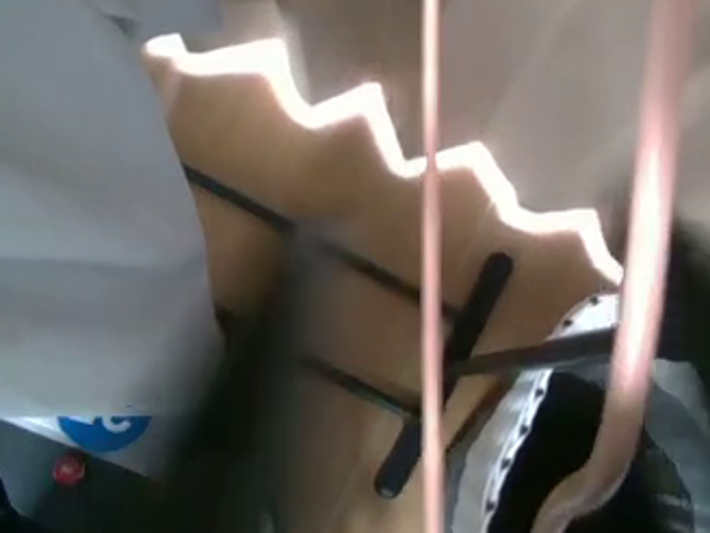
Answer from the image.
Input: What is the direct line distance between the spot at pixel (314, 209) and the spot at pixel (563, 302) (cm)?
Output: 39.8
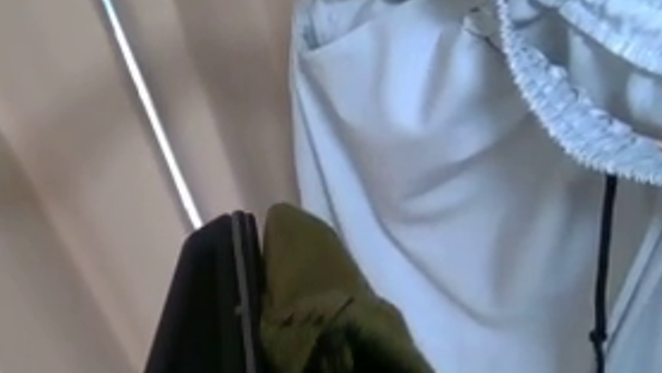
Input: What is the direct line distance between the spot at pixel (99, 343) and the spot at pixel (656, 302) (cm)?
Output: 52.4
